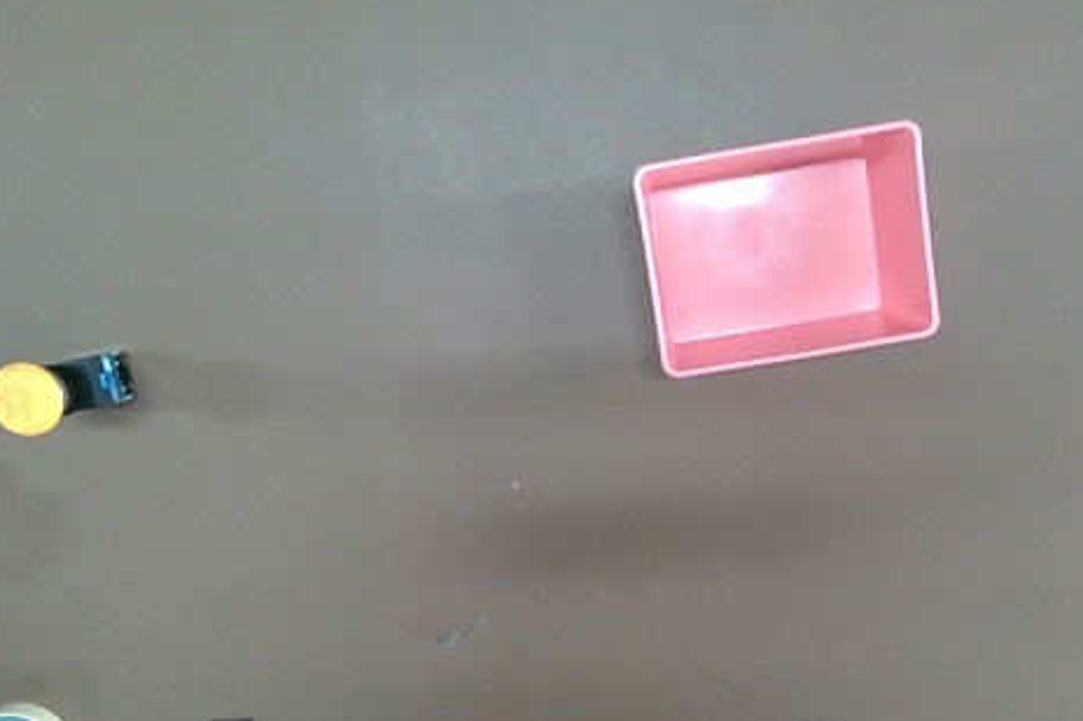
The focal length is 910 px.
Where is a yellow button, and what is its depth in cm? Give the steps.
Pixel: (29, 395)
Edges: (1, 424), (51, 374)
Size in the image = sqrt((51 - 1)**2 + (424 - 374)**2) = 71 px
Actual size ~ 3.8 cm
Depth = focal length * actual size / size in the image = 910 * 3.8 / 71 = 48.7 cm
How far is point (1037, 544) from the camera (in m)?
0.553
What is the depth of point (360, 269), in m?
0.530
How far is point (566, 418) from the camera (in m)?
0.544
